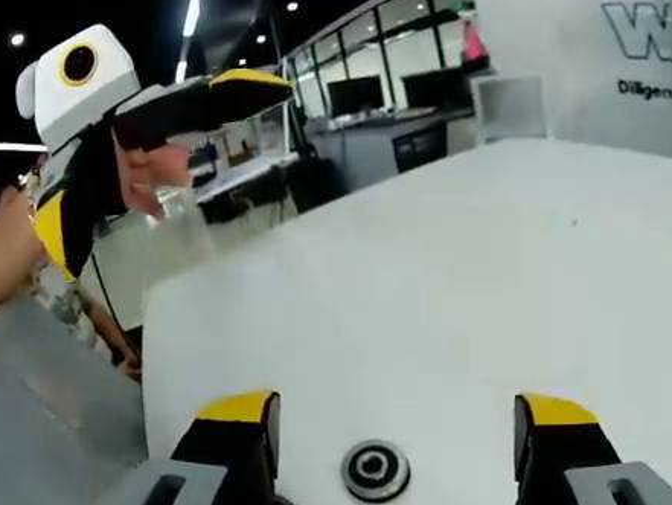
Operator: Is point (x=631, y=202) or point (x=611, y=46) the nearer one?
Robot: Should be point (x=631, y=202).
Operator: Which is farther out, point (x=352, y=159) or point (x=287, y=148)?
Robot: I'd go with point (x=352, y=159).
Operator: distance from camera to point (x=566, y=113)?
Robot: Roughly 1.69 m.
